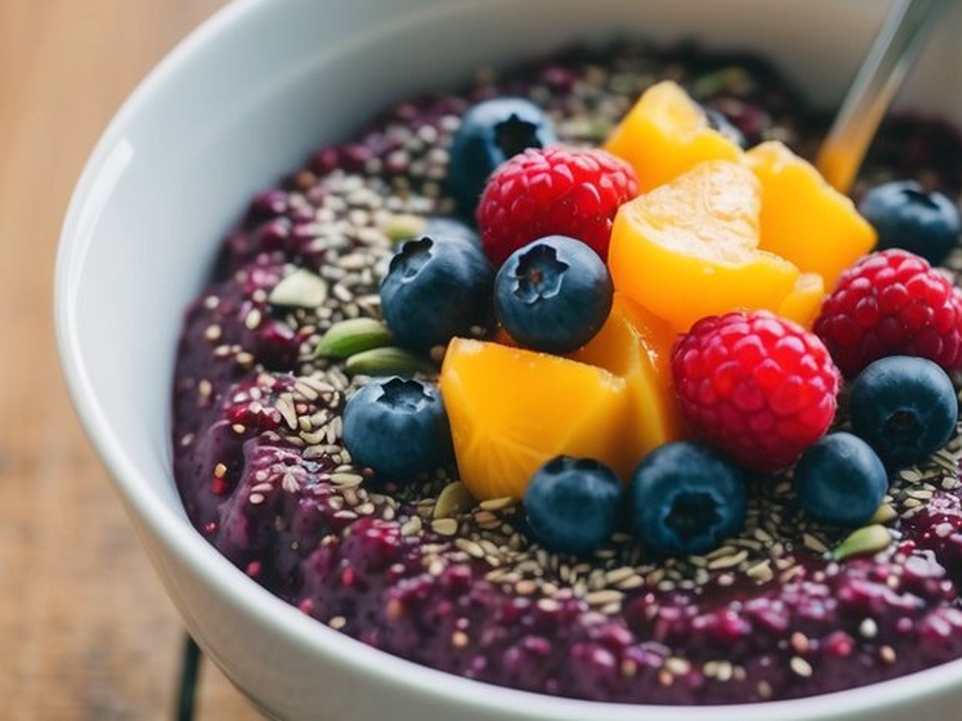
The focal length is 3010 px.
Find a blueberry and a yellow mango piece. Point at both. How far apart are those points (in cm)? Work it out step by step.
Blueberry: pixel (553, 295), depth ≈ 38.1 cm
Yellow mango piece: pixel (698, 249), depth ≈ 39.4 cm
Difference in the image plane ≈ 2.0 cm
Depth difference = 39.4 − 38.1 = 1.3 cm
Straight-line distance = √(difference in the image plane² + depth difference²) = √(2.0² + 1.3²) = 2.4 cm
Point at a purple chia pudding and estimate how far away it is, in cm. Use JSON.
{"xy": [622, 597], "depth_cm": 37.0}
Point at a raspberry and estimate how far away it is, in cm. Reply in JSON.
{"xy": [755, 385], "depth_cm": 37.3}
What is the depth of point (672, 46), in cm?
46.7
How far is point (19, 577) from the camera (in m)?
0.443
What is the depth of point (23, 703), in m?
0.425
